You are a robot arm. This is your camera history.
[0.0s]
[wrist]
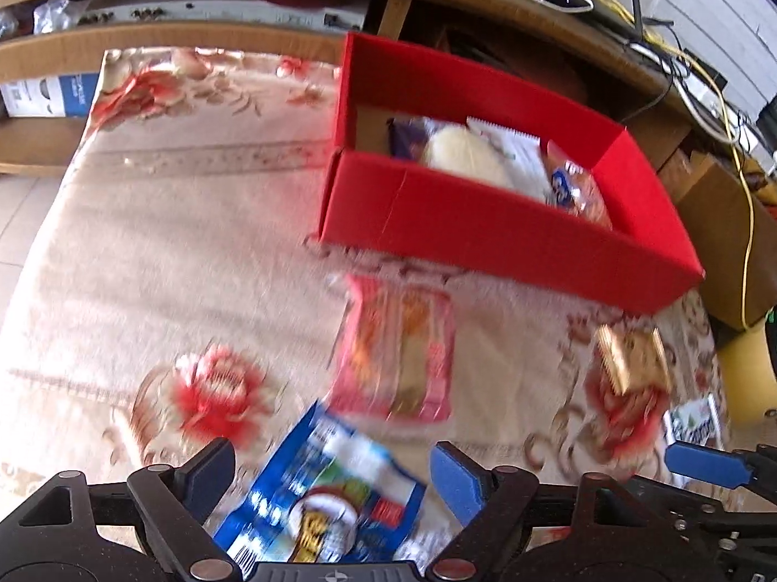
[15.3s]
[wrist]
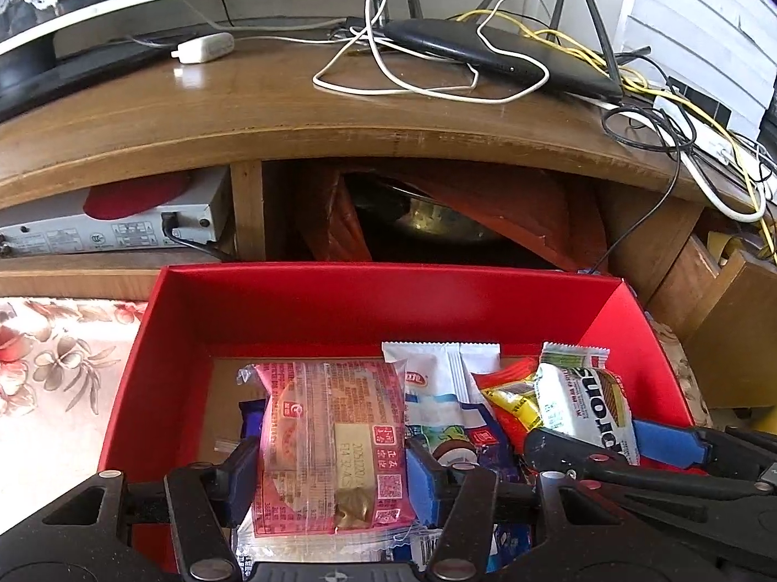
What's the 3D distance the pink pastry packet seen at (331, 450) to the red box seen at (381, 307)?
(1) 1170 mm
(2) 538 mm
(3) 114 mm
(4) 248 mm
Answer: 3
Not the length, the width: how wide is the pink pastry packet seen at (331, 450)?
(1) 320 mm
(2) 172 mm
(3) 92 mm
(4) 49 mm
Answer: 4
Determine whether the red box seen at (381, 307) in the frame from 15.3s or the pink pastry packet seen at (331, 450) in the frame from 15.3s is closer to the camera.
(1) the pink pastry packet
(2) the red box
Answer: 1
